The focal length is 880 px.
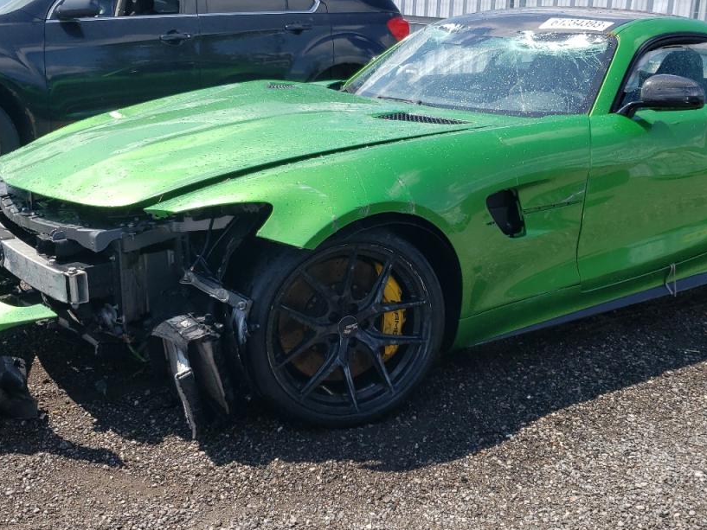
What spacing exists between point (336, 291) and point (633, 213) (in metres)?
1.48

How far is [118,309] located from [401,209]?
101cm

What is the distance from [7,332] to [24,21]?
4.28 meters

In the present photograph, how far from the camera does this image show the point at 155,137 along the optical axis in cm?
355

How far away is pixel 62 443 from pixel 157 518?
610mm

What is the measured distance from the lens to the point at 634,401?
11.5ft

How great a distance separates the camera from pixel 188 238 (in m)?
3.04

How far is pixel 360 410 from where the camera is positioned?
321 centimetres

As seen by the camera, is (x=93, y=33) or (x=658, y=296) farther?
(x=93, y=33)

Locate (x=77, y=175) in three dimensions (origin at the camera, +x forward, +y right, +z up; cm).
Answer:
(325, -100, 33)

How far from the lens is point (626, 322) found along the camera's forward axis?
4363 mm

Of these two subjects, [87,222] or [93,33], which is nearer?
[87,222]

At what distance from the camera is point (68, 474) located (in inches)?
116

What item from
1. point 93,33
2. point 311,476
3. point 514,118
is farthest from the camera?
point 93,33

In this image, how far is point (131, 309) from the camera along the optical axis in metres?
3.00

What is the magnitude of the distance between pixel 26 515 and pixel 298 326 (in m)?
1.05

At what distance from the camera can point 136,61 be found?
6.80m

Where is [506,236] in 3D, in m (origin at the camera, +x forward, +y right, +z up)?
(3.41, 0.60, 0.11)

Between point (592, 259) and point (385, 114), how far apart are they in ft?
3.55

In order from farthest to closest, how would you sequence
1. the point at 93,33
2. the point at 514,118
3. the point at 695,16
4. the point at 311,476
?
the point at 695,16 → the point at 93,33 → the point at 514,118 → the point at 311,476

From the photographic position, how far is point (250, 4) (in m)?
7.21

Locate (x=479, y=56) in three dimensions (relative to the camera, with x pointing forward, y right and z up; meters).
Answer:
(4.21, 0.61, 1.01)

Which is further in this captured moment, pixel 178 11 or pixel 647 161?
pixel 178 11
